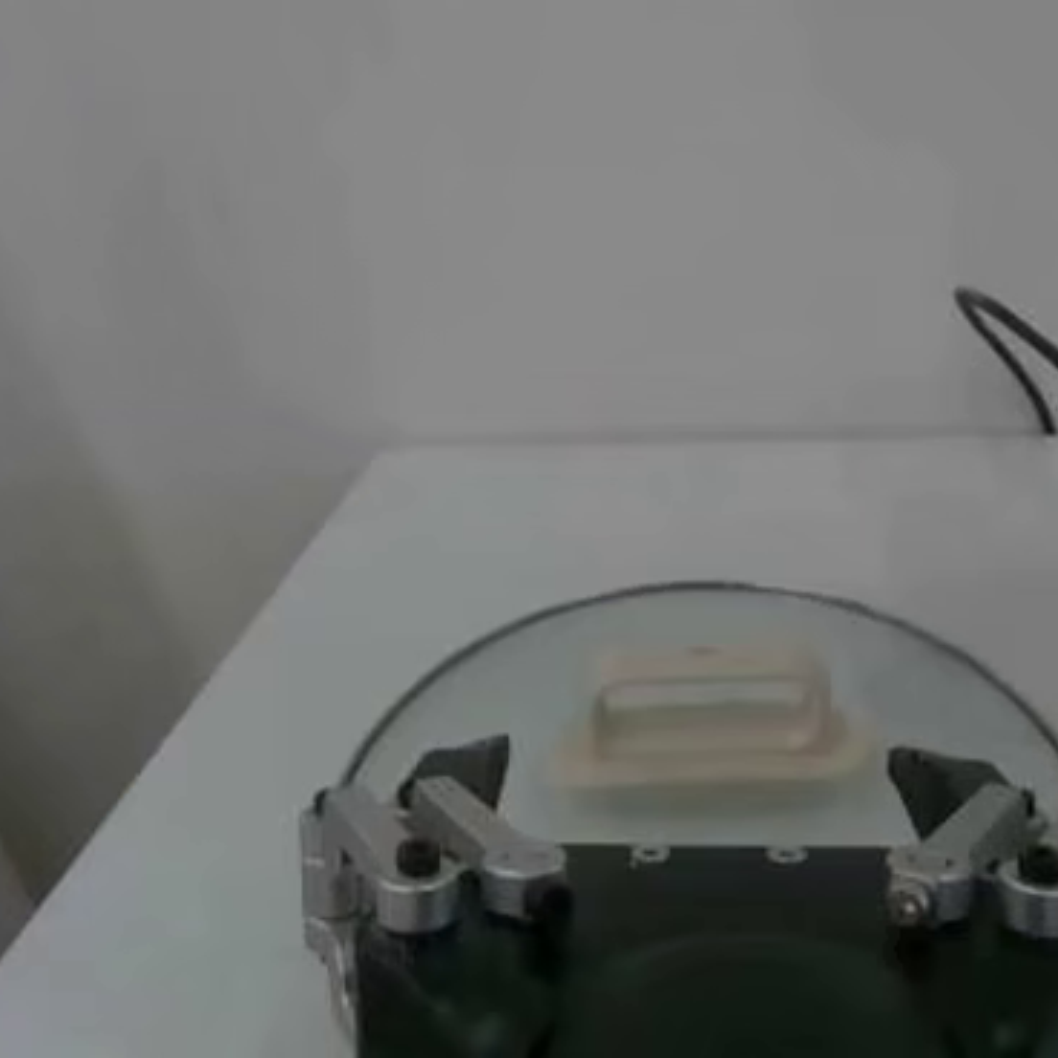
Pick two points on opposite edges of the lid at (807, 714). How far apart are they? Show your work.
Actual span ~ 26.7 cm
Opposite edges: (389, 714), (1033, 714)
Span in the image = 1033 - 389 = 644 px
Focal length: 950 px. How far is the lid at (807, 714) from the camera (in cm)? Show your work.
Depth = focal length * actual span / span in the image = 950 * 26.7 / 644 = 39.4 cm
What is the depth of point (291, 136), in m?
0.548
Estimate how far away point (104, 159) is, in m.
0.557
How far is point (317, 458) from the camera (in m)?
0.648
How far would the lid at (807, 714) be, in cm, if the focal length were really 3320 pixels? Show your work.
Depth = focal length * actual span / span in the image = 3320 * 26.7 / 644 = 137.6 cm
